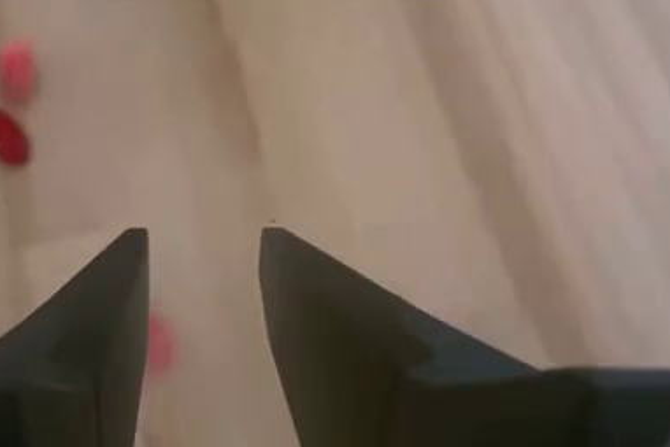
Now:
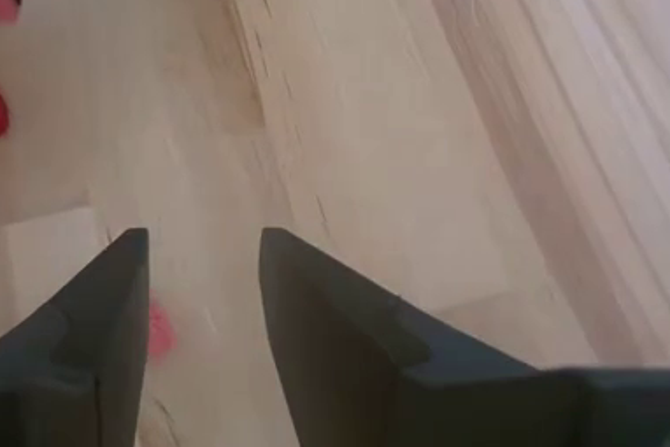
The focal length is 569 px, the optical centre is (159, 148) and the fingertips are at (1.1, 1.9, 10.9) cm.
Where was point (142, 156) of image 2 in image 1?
[151, 183]
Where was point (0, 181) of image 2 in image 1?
[22, 206]
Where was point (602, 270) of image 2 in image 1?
[562, 285]
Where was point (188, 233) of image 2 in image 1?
[190, 250]
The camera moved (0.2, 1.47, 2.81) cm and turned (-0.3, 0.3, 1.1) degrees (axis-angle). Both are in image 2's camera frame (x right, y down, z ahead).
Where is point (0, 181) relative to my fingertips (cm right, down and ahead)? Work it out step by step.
Match in image 1: (22, 206)
Lens distortion: small
Corrected for the turn = (22, 206) rotated by (0.3, -0.3, -1.1) degrees = (20, 206)
Parallax in y = 206 − 181 = 25 px
Pixels from centre = 206 − 148 = 58 px
Depth = (focal length × move down − pixels from centre × move ahead) / parallax = (569 × 1.47 − 58 × 2.81) / 25 = (836.43 − 162.98) / 25 = 673.45 / 25 = 26.9 cm
Right of the camera = (x − centre x) × depth / focal length = (0 − 159) × 26.9 / 569 = -7.5 cm
Down from the camera = (y − centre y) × depth / focal length = (181 − 148) × 26.9 / 569 = 1.6 cm
Offset = (right, down, depth) − fingertips = (-7.5, 1.6, 26.9) − (1.1, 1.9, 10.9) = (-8.6, -0.3, 16.0) cm
Between the fingers? no
